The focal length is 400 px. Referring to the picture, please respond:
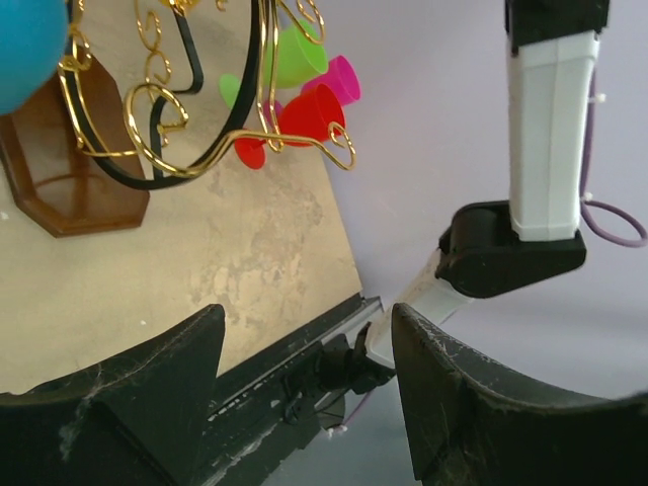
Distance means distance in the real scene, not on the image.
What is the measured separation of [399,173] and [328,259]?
0.243 metres

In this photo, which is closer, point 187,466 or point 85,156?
point 187,466

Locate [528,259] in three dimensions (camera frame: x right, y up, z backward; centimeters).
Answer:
(18.7, -1.2, -36.8)

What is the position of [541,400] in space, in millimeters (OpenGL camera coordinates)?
(33, -24, -60)

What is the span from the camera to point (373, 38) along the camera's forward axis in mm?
832

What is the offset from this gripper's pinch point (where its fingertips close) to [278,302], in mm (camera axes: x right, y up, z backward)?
(-73, -65, -490)

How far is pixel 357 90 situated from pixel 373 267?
1.291ft

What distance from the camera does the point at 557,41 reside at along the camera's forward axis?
0.877ft

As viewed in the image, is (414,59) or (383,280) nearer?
(414,59)

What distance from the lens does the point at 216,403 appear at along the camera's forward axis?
0.491 meters

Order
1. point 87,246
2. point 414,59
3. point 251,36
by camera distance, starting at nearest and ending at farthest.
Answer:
point 251,36 < point 87,246 < point 414,59

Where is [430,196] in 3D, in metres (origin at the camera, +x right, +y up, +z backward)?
(0.213, 0.103, -0.823)

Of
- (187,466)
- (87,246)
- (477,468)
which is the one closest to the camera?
(477,468)

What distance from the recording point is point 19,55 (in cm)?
22.8

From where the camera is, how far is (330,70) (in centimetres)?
65.5

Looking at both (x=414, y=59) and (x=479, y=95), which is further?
(x=414, y=59)

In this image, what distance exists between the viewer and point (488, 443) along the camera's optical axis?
0.201ft

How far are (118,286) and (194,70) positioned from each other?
0.245m

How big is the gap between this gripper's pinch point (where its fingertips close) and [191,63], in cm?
25.8

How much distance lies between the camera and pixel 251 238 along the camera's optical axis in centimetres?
62.0

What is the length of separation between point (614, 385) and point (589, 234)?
283mm

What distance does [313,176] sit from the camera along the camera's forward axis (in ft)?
2.725

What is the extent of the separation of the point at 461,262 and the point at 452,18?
0.588 m

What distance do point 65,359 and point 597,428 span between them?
0.431 metres

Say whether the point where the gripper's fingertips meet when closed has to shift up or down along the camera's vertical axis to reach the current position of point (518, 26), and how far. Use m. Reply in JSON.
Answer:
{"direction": "up", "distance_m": 0.176}

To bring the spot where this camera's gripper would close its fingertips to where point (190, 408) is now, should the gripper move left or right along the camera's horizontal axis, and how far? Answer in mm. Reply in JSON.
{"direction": "left", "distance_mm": 30}

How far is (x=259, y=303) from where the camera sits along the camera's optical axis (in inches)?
23.62
